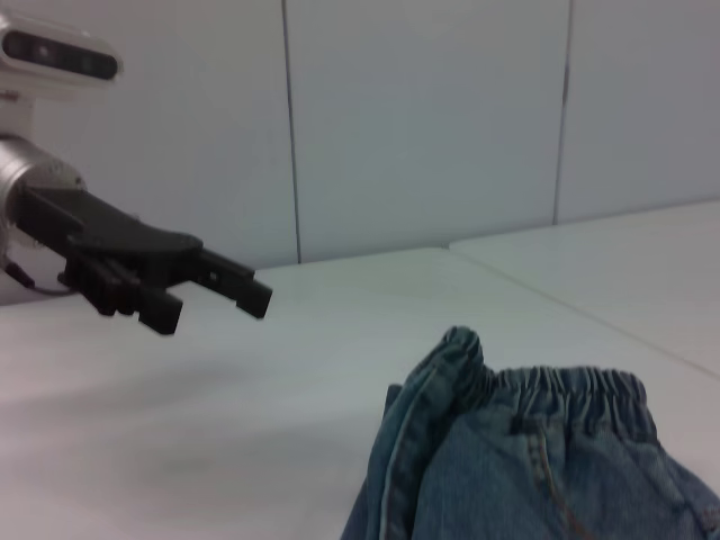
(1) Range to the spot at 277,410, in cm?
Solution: Approximately 45.8 centimetres
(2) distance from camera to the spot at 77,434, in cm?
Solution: Approximately 43.7 centimetres
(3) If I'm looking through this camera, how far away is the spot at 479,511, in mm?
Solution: Approximately 323 millimetres
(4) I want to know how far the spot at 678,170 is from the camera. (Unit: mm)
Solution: Approximately 961 millimetres
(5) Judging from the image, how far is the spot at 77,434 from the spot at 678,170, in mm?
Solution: Approximately 848 millimetres
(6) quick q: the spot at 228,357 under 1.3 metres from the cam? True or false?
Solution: True
